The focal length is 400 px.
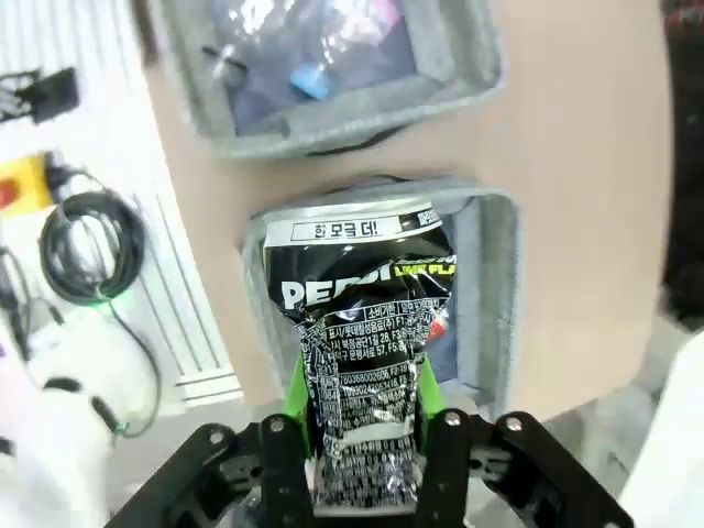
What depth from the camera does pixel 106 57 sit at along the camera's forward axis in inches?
14.87

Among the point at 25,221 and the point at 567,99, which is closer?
the point at 567,99

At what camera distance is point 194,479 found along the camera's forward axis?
8.6 cm

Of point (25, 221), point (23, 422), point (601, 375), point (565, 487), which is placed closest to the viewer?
point (565, 487)

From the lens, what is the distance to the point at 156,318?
50.5 centimetres

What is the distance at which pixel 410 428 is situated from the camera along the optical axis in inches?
4.54

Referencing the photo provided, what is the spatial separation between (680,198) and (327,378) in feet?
1.91

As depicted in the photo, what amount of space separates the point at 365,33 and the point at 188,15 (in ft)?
0.46

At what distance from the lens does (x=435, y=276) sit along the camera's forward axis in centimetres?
10.8

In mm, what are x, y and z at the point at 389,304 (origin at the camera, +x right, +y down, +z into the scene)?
(10, 9, 107)

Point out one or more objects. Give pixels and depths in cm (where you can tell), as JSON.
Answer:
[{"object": "crushed black can", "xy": [363, 363], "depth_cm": 11.2}, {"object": "red can", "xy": [438, 325]}]

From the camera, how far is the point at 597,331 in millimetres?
475

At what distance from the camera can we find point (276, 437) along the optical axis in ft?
0.33

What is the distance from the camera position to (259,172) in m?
0.34

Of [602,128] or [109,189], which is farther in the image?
[109,189]

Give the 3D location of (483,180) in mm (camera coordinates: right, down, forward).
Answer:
(128, -89, 373)

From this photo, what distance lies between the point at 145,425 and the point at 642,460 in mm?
1078

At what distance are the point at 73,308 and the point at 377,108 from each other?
1.542 feet
